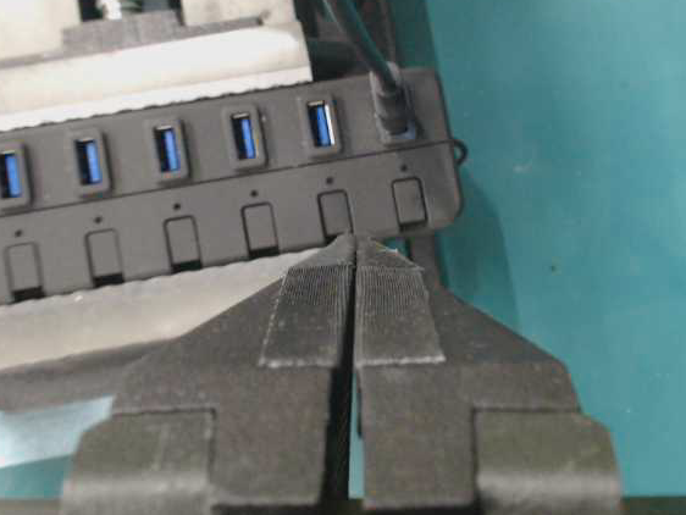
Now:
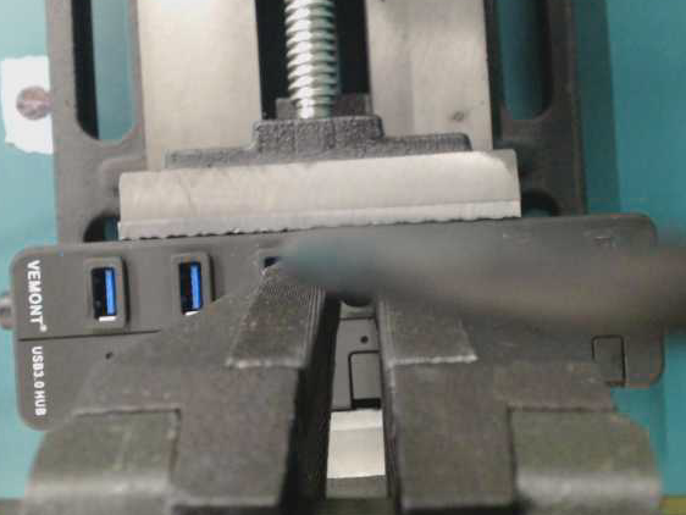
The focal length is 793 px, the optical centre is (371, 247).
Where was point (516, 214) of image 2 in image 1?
[308, 78]
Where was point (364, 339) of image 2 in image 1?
[177, 206]
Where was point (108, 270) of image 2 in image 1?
out of view
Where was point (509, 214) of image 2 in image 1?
[301, 79]
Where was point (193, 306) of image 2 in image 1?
[12, 193]
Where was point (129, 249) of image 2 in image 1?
out of view
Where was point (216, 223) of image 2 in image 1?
[29, 116]
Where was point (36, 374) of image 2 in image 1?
out of view
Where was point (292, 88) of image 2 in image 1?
out of view
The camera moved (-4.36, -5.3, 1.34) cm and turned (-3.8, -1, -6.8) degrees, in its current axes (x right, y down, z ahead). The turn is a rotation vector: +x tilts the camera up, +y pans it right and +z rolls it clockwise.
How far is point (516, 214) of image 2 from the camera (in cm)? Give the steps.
In image 1: (308, 78)
Lens distortion: small
With the camera's turn undone = (308, 78) rotated by (3.8, 1, 6.8) degrees = (345, 17)
Shift in y = 17 − 214 = -197 px
Pixels from centre = 17 − 247 = -230 px
Depth = (focal length × move down − pixels from centre × move ahead) / shift = (793 × (-5.3) − (-230) × 1.34) / (-197) = (-4202.9 − (-308.2)) / (-197) = -3894.7 / (-197) = 19.8 cm
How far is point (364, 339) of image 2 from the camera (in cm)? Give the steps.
In image 1: (177, 206)
Lens distortion: small
With the camera's turn undone = (177, 206) rotated by (3.8, 1, 6.8) degrees = (200, 131)
Shift in y = 131 − 339 = -208 px
Pixels from centre = 131 − 247 = -116 px
Depth = (focal length × move down − pixels from centre × move ahead) / shift = (793 × (-5.3) − (-116) × 1.34) / (-208) = (-4202.9 − (-155.44)) / (-208) = -4047.46 / (-208) = 19.5 cm
